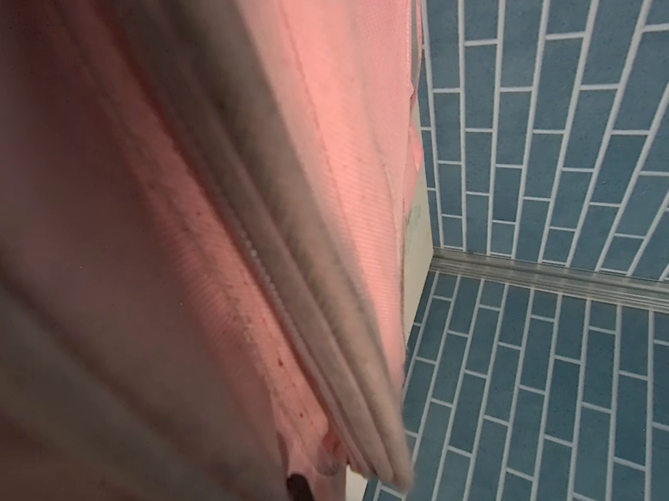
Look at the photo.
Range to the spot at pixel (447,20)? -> 0.522 m
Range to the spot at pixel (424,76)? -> 0.590 m
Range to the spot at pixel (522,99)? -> 0.576 m
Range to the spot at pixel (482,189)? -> 0.725 m
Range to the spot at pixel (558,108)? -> 0.572 m
